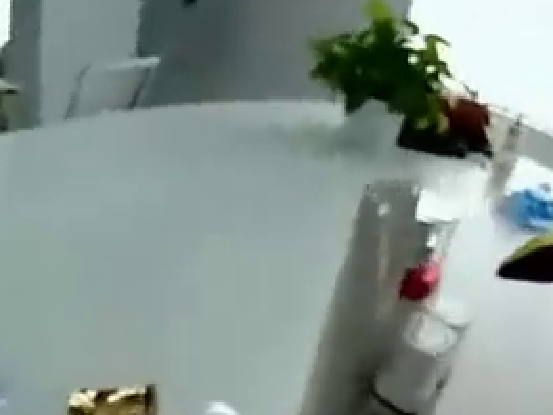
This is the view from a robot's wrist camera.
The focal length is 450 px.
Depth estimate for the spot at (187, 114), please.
118.4 cm
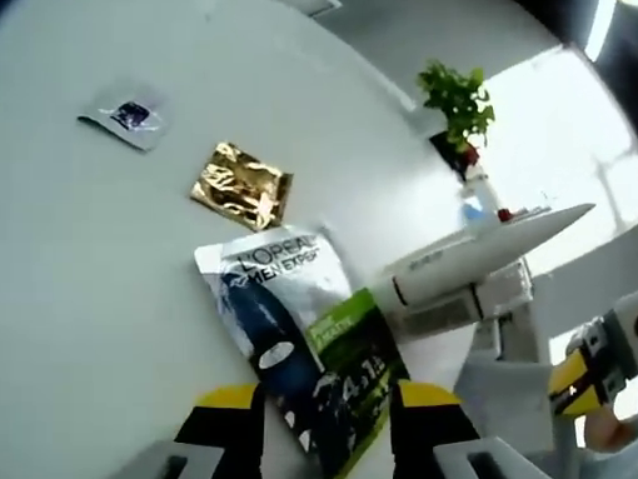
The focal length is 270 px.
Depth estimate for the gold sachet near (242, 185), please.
16.6 cm
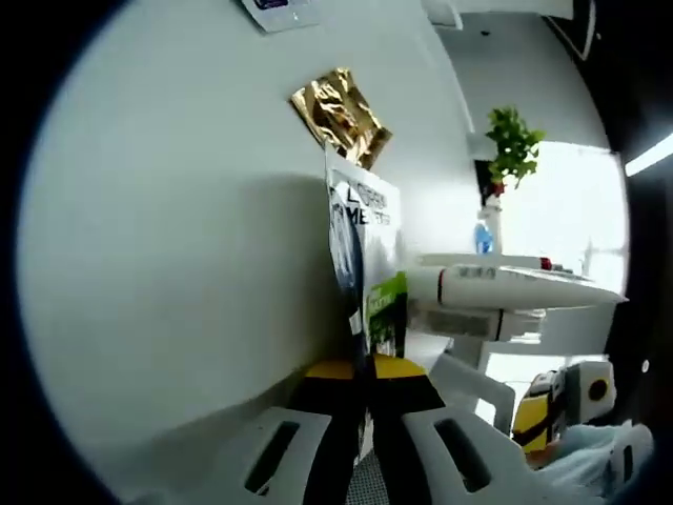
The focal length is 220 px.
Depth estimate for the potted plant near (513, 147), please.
67.5 cm
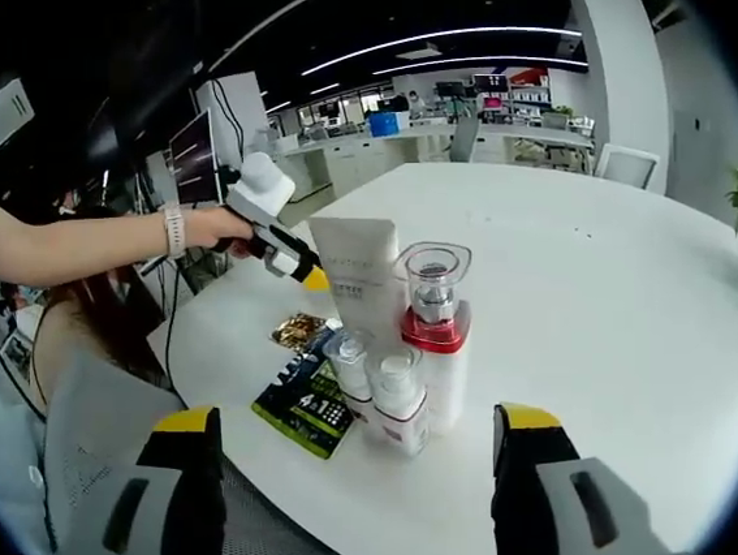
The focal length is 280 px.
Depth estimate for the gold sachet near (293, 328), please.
36.2 cm
